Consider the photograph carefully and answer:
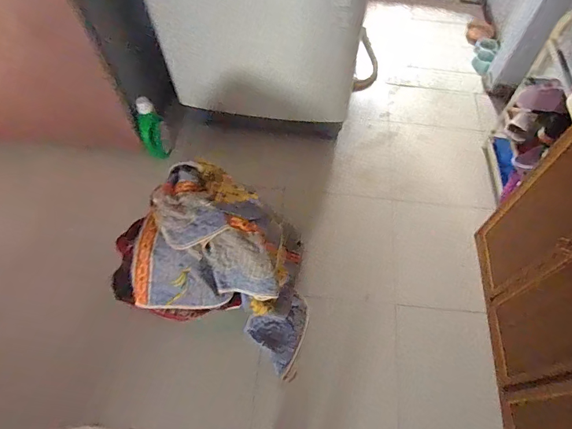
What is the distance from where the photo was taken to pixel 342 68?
183.2cm

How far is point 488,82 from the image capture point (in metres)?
2.175

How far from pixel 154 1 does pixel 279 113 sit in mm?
733

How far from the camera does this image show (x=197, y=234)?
115.2 centimetres

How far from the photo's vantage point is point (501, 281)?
1.374 meters

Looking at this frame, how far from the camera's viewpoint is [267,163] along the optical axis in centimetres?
206.3

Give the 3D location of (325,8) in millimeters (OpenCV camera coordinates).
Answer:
(177, -905, 1636)

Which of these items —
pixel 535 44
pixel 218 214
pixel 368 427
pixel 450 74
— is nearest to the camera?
pixel 218 214

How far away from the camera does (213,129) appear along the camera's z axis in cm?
203.1

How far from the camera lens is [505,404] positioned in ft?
4.220

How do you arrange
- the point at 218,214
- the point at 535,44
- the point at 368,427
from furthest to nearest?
1. the point at 535,44
2. the point at 368,427
3. the point at 218,214

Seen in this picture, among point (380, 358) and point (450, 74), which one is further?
point (450, 74)

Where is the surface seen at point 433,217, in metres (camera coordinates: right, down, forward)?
(0.683, 0.011, 1.682)

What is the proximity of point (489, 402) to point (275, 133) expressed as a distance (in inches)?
61.91

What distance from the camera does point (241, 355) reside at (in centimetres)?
140.8

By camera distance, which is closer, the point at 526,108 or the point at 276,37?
the point at 526,108

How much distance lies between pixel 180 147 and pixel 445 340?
1567 mm

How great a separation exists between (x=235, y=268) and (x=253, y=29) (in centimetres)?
116.3

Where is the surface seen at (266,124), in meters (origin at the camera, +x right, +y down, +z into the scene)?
(-0.102, -0.488, 2.034)

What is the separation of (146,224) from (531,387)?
4.354 feet

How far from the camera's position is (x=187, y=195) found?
1175 millimetres

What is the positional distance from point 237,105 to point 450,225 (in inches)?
47.96

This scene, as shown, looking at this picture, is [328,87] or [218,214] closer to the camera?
[218,214]
